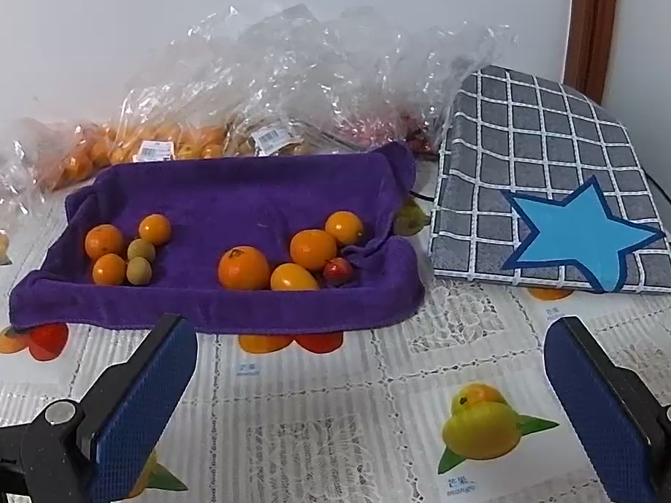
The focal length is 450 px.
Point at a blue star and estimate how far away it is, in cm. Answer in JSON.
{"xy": [574, 229], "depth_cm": 39.9}
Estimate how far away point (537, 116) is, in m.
0.514
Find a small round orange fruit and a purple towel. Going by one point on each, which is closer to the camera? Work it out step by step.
Small round orange fruit: at (242, 269), depth: about 35.2 cm
Purple towel: at (217, 203), depth: about 47.7 cm
Comparison: 35.2 < 47.7
Closer: small round orange fruit
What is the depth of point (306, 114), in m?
0.541
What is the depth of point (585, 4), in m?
0.603
